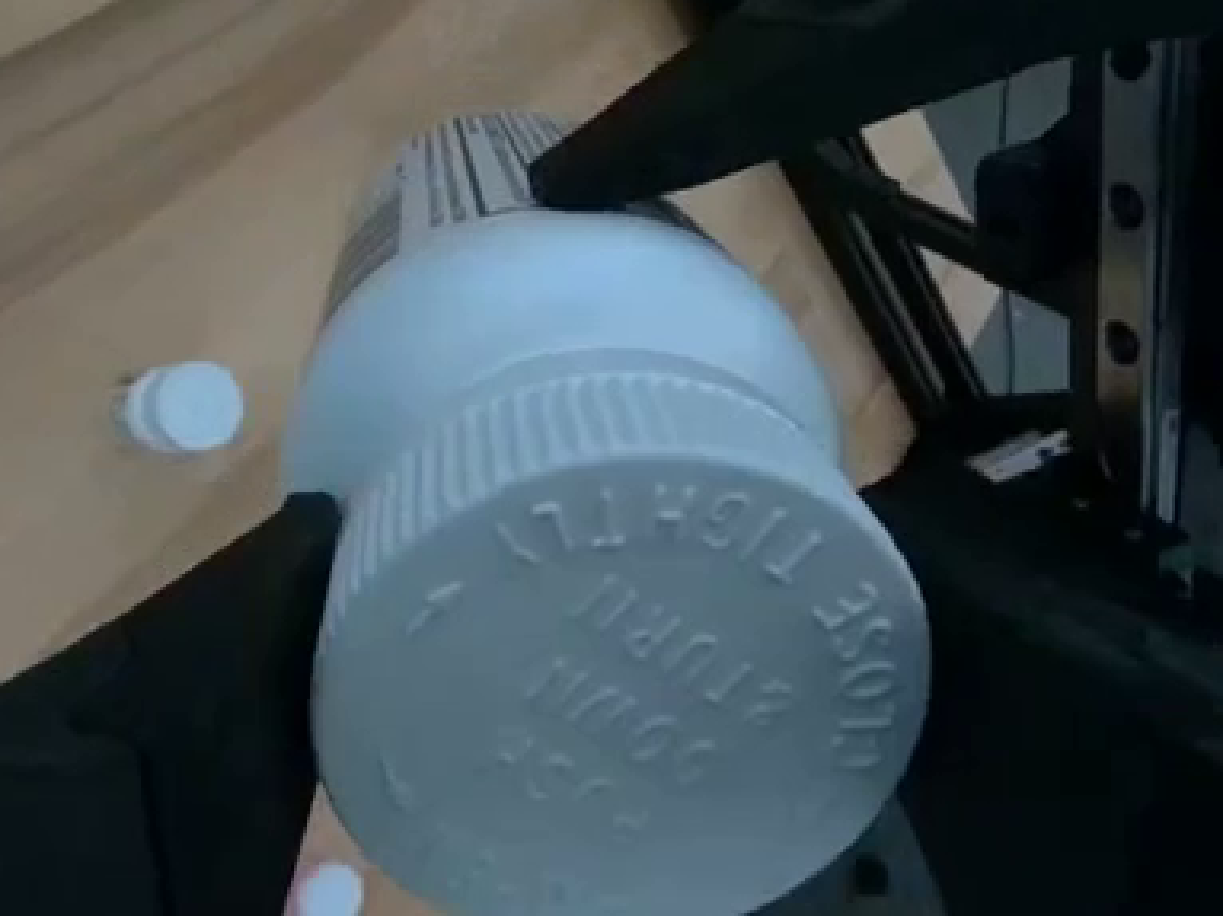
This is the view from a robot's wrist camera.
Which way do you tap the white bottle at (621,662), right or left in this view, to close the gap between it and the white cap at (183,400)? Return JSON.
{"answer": "left"}
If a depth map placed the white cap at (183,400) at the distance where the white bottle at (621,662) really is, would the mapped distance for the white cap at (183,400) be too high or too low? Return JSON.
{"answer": "too low"}
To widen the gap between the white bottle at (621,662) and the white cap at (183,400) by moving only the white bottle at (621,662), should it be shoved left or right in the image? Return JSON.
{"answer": "right"}
